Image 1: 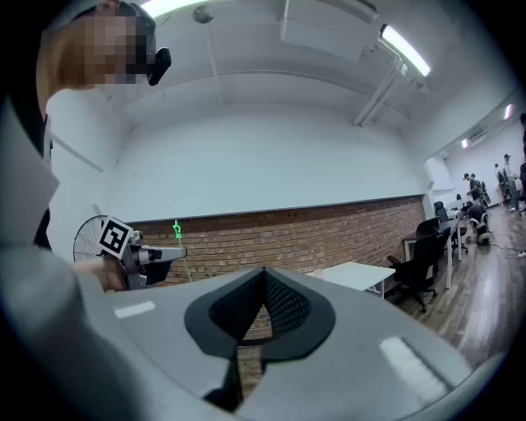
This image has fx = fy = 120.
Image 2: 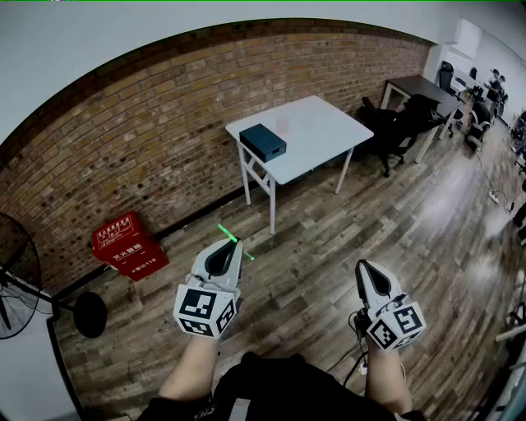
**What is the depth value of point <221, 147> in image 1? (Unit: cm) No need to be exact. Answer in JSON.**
{"answer_cm": 127}

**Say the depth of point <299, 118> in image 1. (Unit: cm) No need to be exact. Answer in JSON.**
{"answer_cm": 148}

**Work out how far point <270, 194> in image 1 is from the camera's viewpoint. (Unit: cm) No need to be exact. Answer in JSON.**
{"answer_cm": 118}

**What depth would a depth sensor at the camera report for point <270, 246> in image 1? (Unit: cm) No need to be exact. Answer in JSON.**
{"answer_cm": 120}

